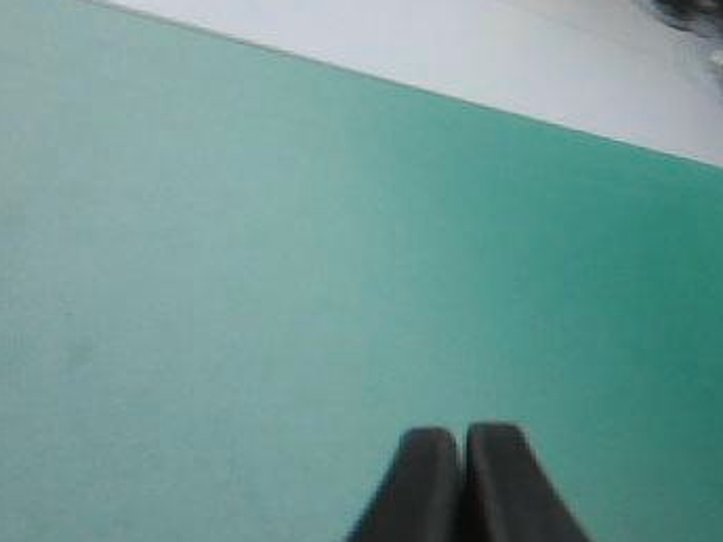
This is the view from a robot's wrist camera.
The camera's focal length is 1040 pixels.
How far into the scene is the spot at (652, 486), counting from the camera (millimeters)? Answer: 523 millimetres
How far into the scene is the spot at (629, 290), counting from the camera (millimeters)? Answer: 643 millimetres
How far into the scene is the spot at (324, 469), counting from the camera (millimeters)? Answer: 404 millimetres
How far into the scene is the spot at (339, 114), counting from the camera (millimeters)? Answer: 567 millimetres
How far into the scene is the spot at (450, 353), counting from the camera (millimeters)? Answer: 492 millimetres
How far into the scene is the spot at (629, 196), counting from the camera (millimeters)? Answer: 735 millimetres
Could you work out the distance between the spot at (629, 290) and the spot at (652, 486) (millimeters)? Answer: 156 millimetres
